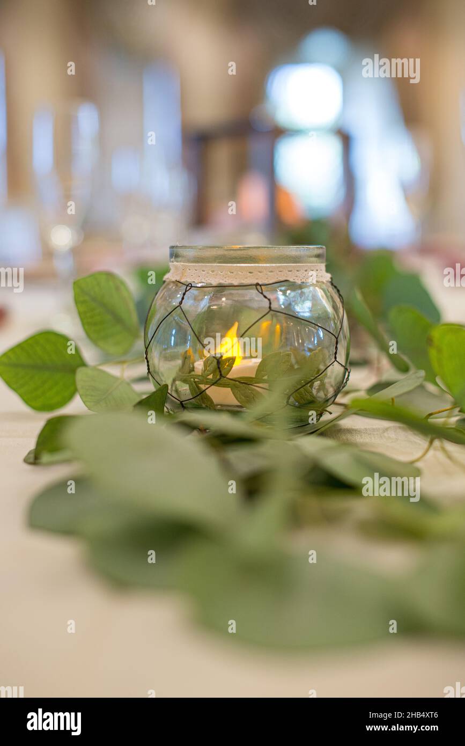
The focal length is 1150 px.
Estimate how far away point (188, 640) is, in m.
0.404
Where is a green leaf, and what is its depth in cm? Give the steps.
Location: (287, 598)
Edge pixels: (177, 579), (401, 613)
Size in pixels = √((401 − 177)² + (613 − 579)²) = 227 px
True size ≈ 7.8 cm
Depth = focal length × true size ÷ size in pixels = 1150 × 7.8 ÷ 227 = 39.5 cm
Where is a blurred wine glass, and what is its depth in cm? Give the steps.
Location: (64, 175)
Edge pixels: (61, 279), (67, 102)
Size in pixels = √((67 − 61)² + (279 − 102)²) = 177 px
True size ≈ 18.1 cm
Depth = focal length × true size ÷ size in pixels = 1150 × 18.1 ÷ 177 = 117.6 cm
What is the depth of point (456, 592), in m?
0.398
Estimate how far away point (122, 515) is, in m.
0.444
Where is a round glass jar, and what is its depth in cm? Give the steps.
Location: (249, 331)
Edge pixels: (147, 315), (347, 346)
Size in pixels = √((347 − 147)² + (346 − 315)²) = 202 px
True size ≈ 9.8 cm
Depth = focal length × true size ÷ size in pixels = 1150 × 9.8 ÷ 202 = 55.8 cm
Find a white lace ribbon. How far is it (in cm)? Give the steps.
Location: (245, 273)
Edge pixels: (164, 275), (330, 275)
Size in pixels = 330 − 164 = 166 px
True size ≈ 8.1 cm
Depth = focal length × true size ÷ size in pixels = 1150 × 8.1 ÷ 166 = 56.1 cm
